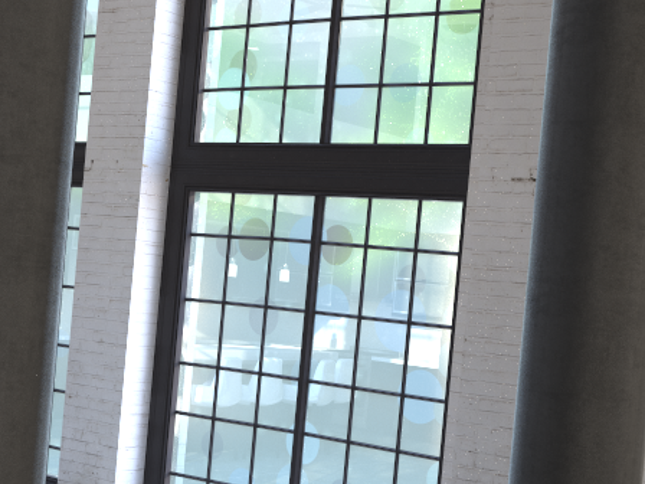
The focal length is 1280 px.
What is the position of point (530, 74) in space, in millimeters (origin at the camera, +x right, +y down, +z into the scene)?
(1082, -869, 6669)

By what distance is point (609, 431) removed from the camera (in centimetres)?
481

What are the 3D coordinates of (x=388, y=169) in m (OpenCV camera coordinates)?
(0.38, -0.42, 7.48)

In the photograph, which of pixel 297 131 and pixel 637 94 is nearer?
pixel 637 94

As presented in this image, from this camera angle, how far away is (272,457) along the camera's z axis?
7.91 m

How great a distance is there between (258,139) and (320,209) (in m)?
0.71

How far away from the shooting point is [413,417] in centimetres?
730

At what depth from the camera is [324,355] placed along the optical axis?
773 centimetres

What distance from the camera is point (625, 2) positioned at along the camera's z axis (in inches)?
191

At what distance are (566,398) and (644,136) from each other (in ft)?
3.41

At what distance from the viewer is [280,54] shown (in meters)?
8.14

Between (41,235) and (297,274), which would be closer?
(41,235)

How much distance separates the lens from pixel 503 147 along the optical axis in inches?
265

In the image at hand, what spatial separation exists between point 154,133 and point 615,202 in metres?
4.25

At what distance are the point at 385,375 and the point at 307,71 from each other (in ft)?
6.46

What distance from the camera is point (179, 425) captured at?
842cm

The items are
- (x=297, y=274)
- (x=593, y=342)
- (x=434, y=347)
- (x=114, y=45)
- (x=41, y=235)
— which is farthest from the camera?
(x=114, y=45)

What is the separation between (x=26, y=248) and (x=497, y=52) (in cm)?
467

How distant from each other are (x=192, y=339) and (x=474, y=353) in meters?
2.36

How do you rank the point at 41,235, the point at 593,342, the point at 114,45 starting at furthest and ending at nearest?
the point at 114,45 > the point at 593,342 > the point at 41,235

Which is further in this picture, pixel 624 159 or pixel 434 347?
pixel 434 347

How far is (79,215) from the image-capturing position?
9.16m

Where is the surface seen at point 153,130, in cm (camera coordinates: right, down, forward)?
(-110, -73, 842)
